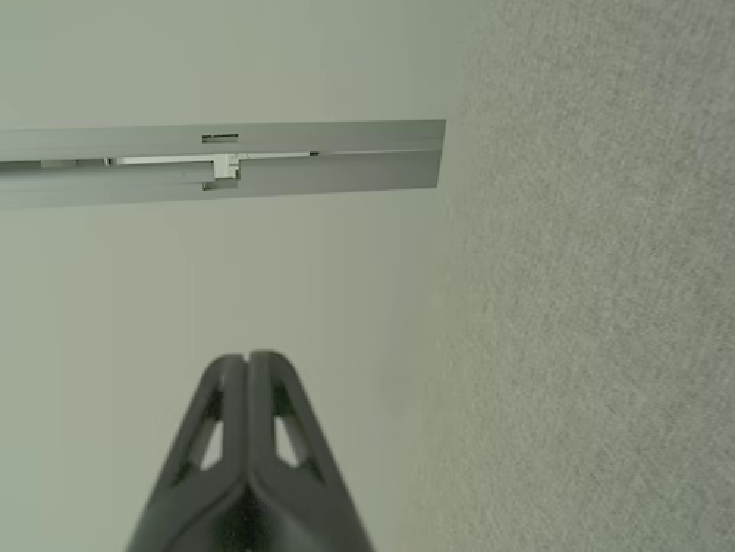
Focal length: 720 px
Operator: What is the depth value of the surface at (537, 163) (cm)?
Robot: 29.1 cm
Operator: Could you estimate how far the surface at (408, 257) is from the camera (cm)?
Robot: 82.8 cm
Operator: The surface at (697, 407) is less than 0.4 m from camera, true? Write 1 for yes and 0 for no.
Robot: 1
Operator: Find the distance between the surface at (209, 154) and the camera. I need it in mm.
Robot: 721 mm
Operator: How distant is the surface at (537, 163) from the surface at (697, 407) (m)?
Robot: 0.117 m
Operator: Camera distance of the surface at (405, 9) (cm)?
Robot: 68.9 cm
